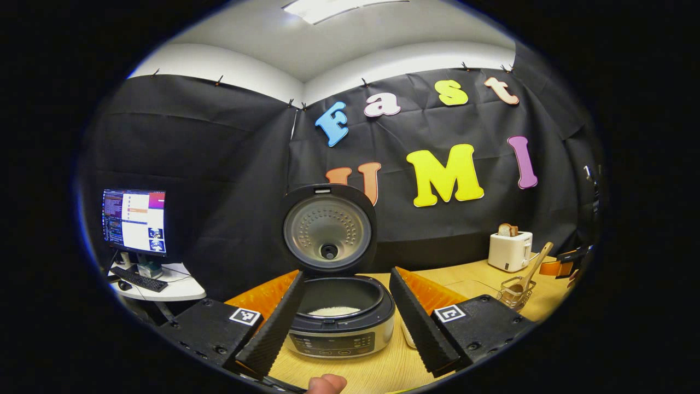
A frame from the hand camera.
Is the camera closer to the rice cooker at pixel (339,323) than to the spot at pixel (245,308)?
no
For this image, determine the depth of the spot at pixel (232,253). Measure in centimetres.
71.1 cm
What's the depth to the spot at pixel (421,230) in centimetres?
72.2 cm
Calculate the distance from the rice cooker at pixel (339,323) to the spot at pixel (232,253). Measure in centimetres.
80.3 cm
